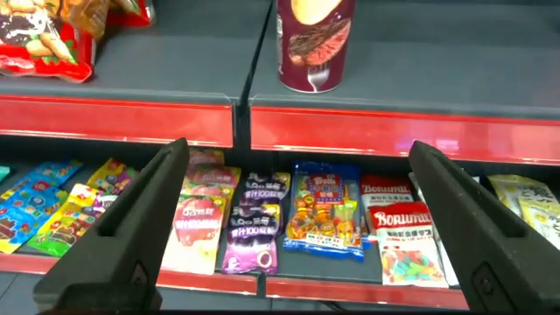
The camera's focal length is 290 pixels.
Q1. Seen from the camera, which is farther off, the surface at (82, 186) or the surface at (133, 65)?
A1. Looks like the surface at (82, 186).

Q2. need distance the surface at (58, 178) to the maroon can at pixel (316, 44)
No need to be exact.
A2. Looks like 29 inches.

Q3. Is the surface at (526, 277) further away from the camera than the maroon can at pixel (316, 44)? Answer yes or no.
A3. No

Q4. Please tell me whether the surface at (388, 122) or the surface at (195, 167) is farther from the camera.
A4. The surface at (195, 167) lies farther out.

Q5. distance from camera to the surface at (289, 167)? No need to be exact.
A5. The surface at (289, 167) sits about 28 inches away.

